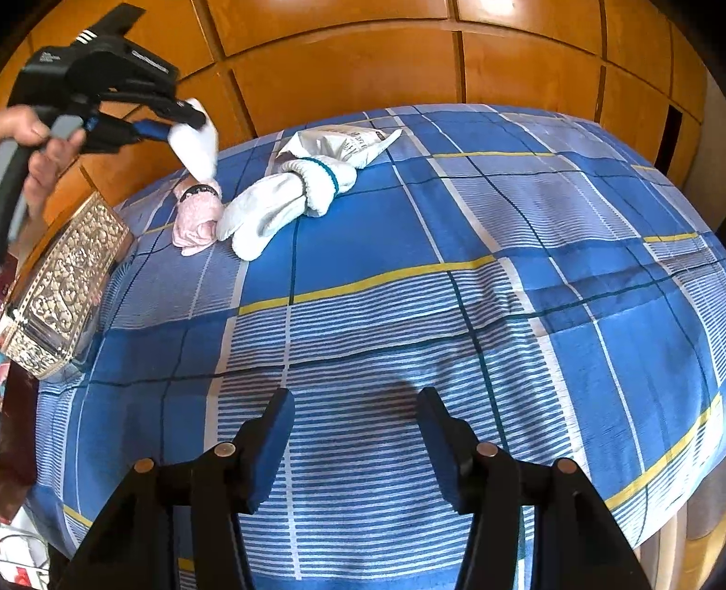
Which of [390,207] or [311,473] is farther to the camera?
[390,207]

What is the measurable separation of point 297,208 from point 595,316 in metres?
0.216

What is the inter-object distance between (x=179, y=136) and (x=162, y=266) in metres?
0.123

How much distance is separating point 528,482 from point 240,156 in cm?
46.4

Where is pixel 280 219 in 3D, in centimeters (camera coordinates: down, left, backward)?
(-5.5, 5.9, -19.6)

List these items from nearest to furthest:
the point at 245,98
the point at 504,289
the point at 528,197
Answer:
the point at 504,289
the point at 528,197
the point at 245,98

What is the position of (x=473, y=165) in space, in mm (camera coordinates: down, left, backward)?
(-131, -110, -252)

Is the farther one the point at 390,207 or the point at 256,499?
the point at 390,207

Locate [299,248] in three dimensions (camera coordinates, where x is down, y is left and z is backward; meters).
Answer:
(-0.034, 0.046, -0.204)

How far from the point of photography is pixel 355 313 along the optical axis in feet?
0.520

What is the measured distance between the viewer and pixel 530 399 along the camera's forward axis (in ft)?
0.361

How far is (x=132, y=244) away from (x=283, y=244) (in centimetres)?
20.6

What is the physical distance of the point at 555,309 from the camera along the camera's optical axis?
13.7cm

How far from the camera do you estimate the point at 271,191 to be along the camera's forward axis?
0.196m

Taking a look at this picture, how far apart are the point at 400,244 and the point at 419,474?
0.461 feet

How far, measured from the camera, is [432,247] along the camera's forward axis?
18.3cm

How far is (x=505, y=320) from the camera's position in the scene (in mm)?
138

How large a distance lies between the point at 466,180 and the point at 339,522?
0.871 ft

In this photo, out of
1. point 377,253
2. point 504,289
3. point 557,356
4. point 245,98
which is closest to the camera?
point 557,356

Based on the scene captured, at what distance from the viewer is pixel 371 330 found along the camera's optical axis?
149 mm

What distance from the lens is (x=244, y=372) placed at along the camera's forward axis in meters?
0.142

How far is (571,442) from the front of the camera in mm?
92

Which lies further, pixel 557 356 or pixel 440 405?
pixel 557 356
